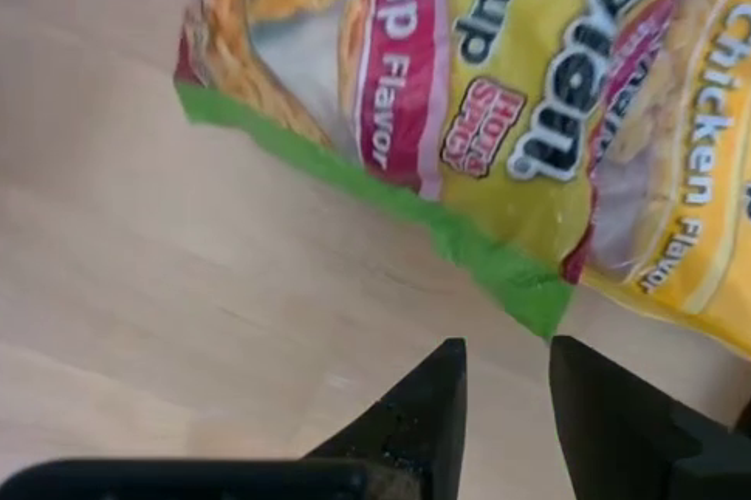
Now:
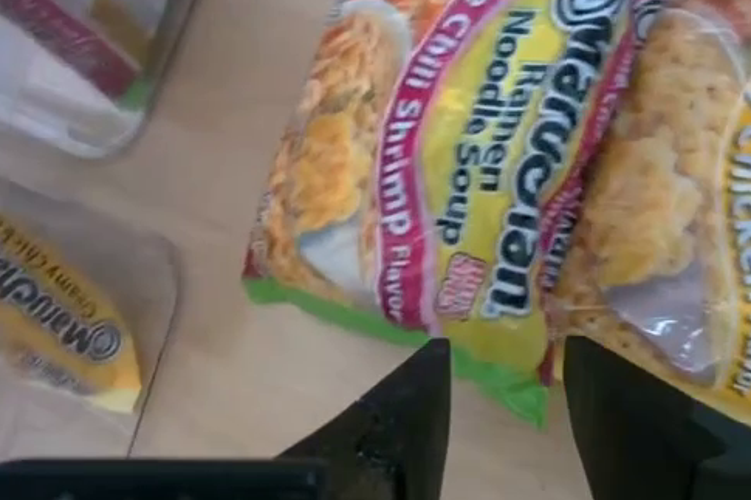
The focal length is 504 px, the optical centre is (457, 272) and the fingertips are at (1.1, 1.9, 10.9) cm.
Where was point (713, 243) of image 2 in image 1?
[669, 134]
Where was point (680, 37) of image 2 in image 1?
out of view
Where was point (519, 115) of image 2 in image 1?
out of view
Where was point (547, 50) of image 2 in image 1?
out of view
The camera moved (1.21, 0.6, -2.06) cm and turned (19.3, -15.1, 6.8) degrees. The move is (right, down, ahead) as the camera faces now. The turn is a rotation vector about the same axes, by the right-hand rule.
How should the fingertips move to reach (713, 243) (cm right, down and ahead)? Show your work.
Same point in image 1: (669, 134)
Lens distortion: small
Corrected for the turn = (669, 134) rotated by (-19.3, 15.1, -6.8) degrees = (824, 265)
Shift in x = 824 − 713 = 111 px
Pixels from centre = 824 − 457 = 367 px
Depth = (focal length × move right − pixels from centre × move ahead) ÷ shift = (504 × 1.21 − 367 × (-2.06)) ÷ 111 = (609.84 − (-756.02)) ÷ 111 = 1365.86 ÷ 111 = 12.3 cm
Right of the camera = (x − centre x) × depth ÷ focal length = (713 − 457) × 12.3 ÷ 504 = 6.2 cm
Down from the camera = (y − centre y) × depth ÷ focal length = (243 − 272) × 12.3 ÷ 504 = -0.7 cm
From the fingertips = (right, down, depth) − fingertips = (6.2, -0.7, 12.3) − (1.1, 1.9, 10.9) = (5.1, -2.6, 1.4) cm
If I closed now, would that point be between the fingertips? no
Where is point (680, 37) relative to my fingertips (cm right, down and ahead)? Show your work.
Same point in image 1: out of view, so can't triangulate
Depth ≈ 13.8 cm
Right of the camera = (x − centre x) × depth ÷ focal length = (680 − 457) × 13.8 ÷ 504 = 6.1 cm
Down from the camera = (y − centre y) × depth ÷ focal length = (37 − 272) × 13.8 ÷ 504 = -6.4 cm
From the fingertips = (right, down, depth) − fingertips = (6.1, -6.4, 13.8) − (1.1, 1.9, 10.9) = (5.0, -8.3, 2.9) cm
If I closed now, would that point be between the fingertips? no
